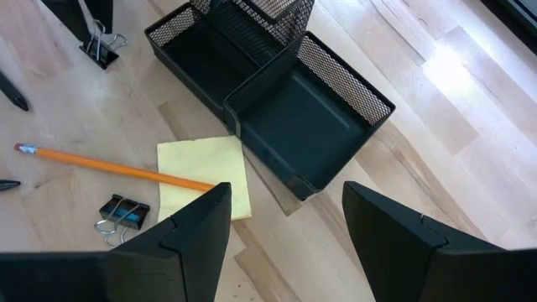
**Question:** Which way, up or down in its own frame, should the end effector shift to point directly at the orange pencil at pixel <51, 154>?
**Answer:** down

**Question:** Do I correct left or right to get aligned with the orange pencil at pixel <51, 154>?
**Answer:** left

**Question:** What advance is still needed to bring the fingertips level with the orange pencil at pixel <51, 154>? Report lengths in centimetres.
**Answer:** 12.1 centimetres

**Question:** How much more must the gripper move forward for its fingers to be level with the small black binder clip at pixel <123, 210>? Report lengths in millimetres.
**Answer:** 95 millimetres

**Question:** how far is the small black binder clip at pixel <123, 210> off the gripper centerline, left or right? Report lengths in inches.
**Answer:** 5.1 inches left

